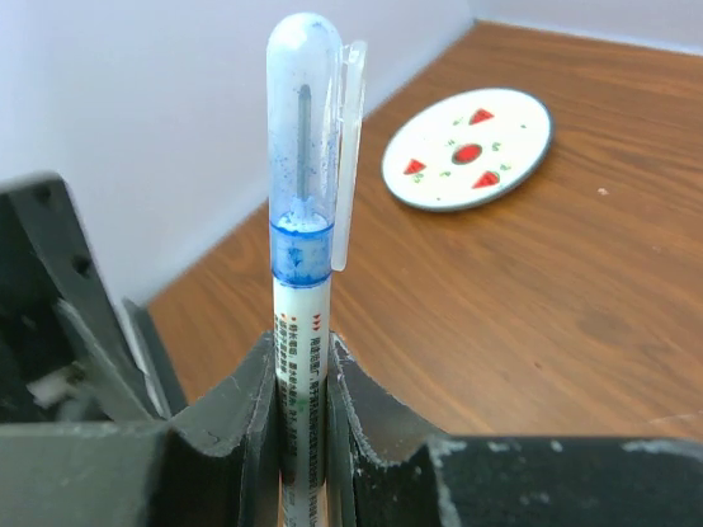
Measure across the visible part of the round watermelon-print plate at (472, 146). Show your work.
Real span ~ 20.5 cm
Edges: (386, 182), (550, 117)
Span in the image = sqrt((550 - 386)**2 + (182 - 117)**2) = 176 px
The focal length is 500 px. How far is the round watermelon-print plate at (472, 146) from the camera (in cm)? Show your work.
Distance from the camera = focal length * real span / span in the image = 500 * 20.5 / 176 = 58.2 cm
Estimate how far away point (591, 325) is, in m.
0.432
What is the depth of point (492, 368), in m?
0.453
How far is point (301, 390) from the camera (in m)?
0.105
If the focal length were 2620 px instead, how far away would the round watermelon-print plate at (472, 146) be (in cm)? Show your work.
Distance from the camera = focal length * real span / span in the image = 2620 * 20.5 / 176 = 305.2 cm
